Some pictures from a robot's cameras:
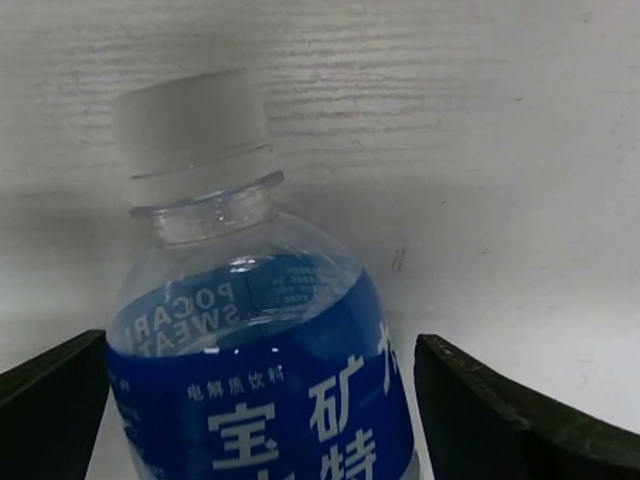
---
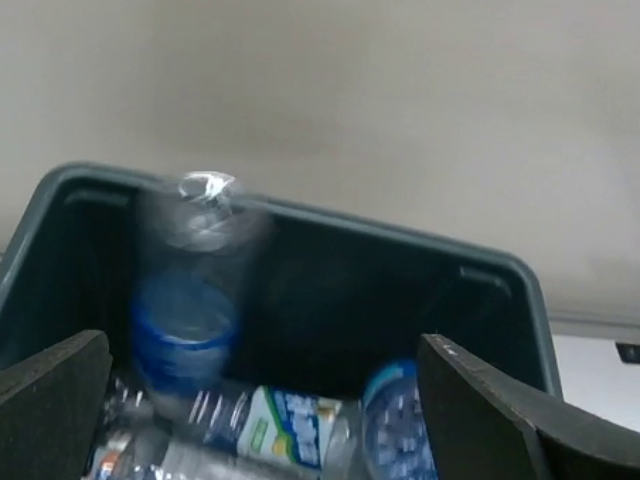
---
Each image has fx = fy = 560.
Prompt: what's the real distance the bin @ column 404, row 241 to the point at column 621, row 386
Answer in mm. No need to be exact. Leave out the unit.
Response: 591

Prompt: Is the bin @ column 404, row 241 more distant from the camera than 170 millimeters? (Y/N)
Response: Y

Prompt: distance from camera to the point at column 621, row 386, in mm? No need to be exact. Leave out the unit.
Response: 783

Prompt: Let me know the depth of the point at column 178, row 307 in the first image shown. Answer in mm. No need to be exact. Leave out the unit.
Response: 106

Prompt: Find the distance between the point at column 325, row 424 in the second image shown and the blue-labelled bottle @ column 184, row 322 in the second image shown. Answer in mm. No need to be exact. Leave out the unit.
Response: 131

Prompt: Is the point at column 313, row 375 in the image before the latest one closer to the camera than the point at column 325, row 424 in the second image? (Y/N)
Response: Y

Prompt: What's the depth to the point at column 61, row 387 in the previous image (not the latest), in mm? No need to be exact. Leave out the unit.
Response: 112

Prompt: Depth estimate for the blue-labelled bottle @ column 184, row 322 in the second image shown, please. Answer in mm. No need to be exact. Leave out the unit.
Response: 374

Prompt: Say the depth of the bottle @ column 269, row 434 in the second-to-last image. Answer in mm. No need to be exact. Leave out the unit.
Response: 98

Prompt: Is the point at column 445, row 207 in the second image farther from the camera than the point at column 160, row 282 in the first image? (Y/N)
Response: Y

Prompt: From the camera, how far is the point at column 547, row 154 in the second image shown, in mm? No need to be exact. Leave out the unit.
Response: 574

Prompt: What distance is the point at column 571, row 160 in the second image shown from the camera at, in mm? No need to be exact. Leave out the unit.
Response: 582

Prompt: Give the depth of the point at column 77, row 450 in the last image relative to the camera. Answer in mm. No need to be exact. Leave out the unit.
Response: 121

